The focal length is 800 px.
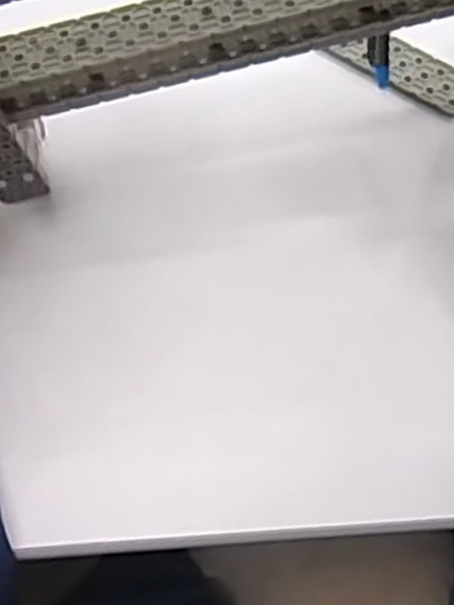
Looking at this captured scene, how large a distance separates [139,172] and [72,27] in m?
0.097

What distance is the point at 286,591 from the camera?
0.494 meters

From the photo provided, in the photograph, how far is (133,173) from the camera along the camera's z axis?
1.295 feet

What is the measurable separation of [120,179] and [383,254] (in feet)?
0.447

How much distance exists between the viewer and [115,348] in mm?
391

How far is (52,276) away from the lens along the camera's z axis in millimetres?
387

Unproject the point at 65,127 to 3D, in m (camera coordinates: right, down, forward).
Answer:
(-0.079, -0.086, 0.386)

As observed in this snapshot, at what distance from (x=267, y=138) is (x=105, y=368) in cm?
13.9

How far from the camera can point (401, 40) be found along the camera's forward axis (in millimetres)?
411

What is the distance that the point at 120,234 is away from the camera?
39.4 cm

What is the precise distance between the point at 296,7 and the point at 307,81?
0.105m

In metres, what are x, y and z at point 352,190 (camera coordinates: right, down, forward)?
(0.064, -0.057, 0.399)

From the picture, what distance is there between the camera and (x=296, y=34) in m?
0.320

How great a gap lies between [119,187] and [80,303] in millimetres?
60

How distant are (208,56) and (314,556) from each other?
30.9cm

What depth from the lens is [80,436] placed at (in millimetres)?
380

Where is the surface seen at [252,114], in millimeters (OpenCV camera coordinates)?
(13, -96, 398)

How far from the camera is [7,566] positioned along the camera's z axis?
1.139 feet
